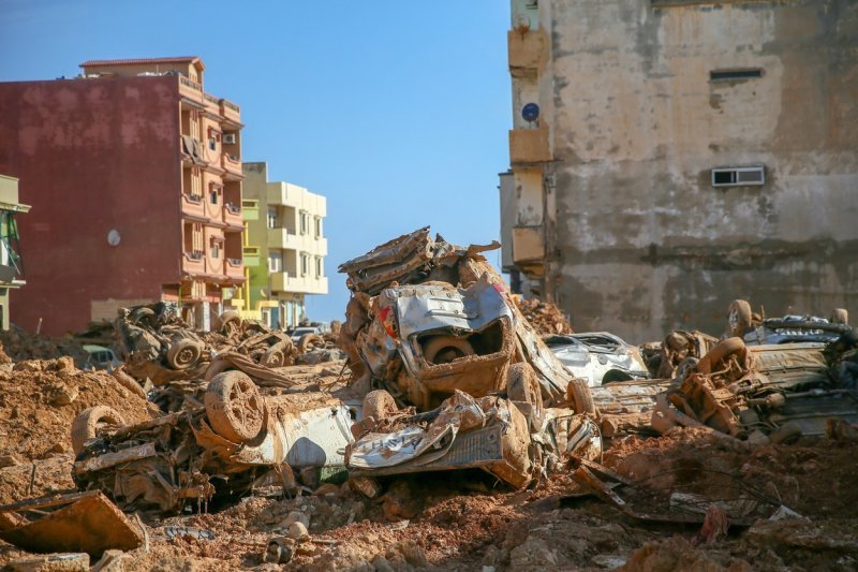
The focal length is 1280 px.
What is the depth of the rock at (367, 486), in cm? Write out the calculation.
Edges: (349, 479), (380, 494)
Real size ≈ 33.0 cm
Apparent size = √((380 − 349)² + (494 − 479)²) = 34 px
Depth = focal length × real size / apparent size = 1280 × 33.0 / 34 = 1242.4 cm
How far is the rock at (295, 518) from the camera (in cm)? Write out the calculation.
Edges: (278, 524), (309, 522)
Real size ≈ 28.8 cm
Apparent size = √((309 − 278)² + (524 − 522)²) = 31 px
Depth = focal length × real size / apparent size = 1280 × 28.8 / 31 = 1189.2 cm
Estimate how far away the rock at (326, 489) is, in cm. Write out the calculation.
Edges: (312, 492), (340, 492)
Real size ≈ 27.8 cm
Apparent size = 340 − 312 = 28 px
Depth = focal length × real size / apparent size = 1280 × 27.8 / 28 = 1270.9 cm
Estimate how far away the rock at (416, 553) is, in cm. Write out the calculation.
Edges: (413, 540), (413, 567)
Real size ≈ 20.4 cm
Apparent size = 567 − 540 = 27 px
Depth = focal length × real size / apparent size = 1280 × 20.4 / 27 = 967.1 cm
